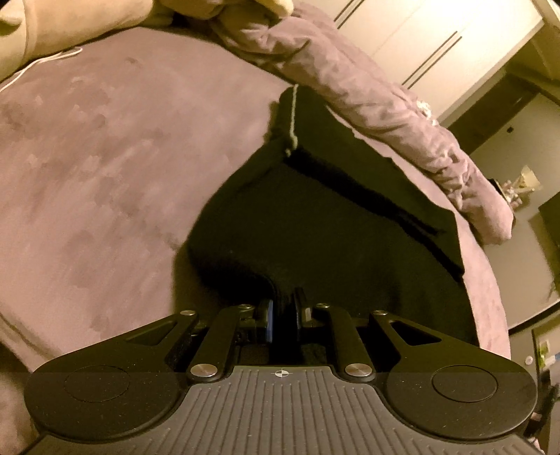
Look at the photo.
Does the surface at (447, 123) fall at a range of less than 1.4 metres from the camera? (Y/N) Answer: N
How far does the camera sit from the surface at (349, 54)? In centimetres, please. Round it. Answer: It's 79 centimetres away.
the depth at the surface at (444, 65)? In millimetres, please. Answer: Close to 1607 millimetres.
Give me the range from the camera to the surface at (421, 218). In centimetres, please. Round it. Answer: Maybe 47 centimetres.
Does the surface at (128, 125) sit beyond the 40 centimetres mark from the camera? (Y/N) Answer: N
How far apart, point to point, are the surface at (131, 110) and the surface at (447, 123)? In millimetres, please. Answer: They're about 4448 millimetres apart.
